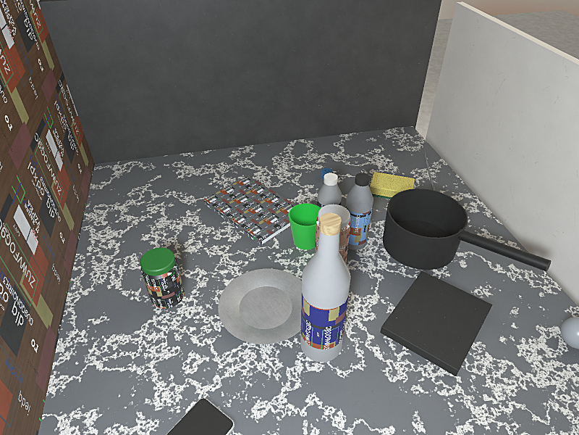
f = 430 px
What's the camera depth reading for the jar located at 162,278?
80.0 cm
Tell me how far into the scene pixel 271,304 sits, measured from the camera.
86.2 cm
Straight-line distance, the sponge located at 389,185 to the book located at 252,209?
36.2 cm
Depth to the box located at 437,322, please.
81.0 cm
How far back from the lens is the sponge located at 389,185?
112.3 cm
Out of pixel 302,354 and pixel 67,53, which one is the farther away?
pixel 67,53
Could you work out the distance between the jar located at 162,278 and the box located at 437,322?
51.9 cm
